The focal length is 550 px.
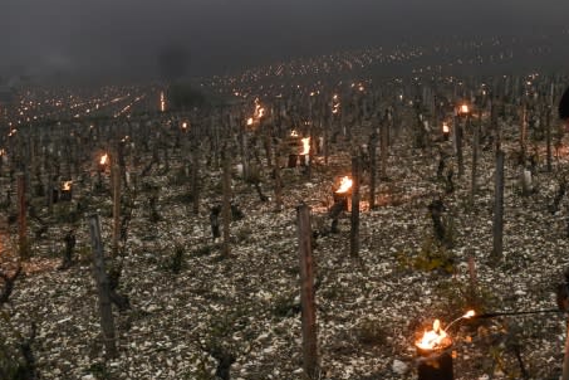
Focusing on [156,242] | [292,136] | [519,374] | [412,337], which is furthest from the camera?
[292,136]

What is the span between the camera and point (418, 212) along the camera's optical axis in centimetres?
1680

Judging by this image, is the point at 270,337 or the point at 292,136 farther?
the point at 292,136

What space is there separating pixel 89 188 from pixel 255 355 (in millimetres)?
21040

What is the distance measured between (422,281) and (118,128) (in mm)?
48707

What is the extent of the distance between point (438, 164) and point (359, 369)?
54.5ft

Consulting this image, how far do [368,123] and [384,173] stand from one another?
2489 centimetres

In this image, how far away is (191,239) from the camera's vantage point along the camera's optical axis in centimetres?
1678

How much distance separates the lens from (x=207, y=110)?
239ft

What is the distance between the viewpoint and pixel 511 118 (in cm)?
4015

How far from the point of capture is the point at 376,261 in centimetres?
1261

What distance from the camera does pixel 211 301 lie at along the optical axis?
451 inches

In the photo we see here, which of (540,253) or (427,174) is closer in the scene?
(540,253)

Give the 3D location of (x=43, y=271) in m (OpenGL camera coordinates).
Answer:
(-6.18, -2.08, -14.81)

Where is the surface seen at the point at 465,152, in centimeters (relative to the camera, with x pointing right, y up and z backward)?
(890, 182, -2625)

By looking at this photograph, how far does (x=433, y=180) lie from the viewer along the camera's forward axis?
21.1 meters

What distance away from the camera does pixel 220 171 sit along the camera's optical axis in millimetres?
28722

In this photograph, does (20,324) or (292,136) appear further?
(292,136)

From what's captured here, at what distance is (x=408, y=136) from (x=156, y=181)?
1694 centimetres

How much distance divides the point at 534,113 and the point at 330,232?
2663 centimetres

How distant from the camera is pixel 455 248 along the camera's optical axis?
12956 mm

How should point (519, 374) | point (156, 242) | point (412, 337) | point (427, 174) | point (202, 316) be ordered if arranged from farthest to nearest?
point (427, 174) → point (156, 242) → point (202, 316) → point (412, 337) → point (519, 374)

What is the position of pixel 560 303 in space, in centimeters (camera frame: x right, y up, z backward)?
(288, -119, -552)
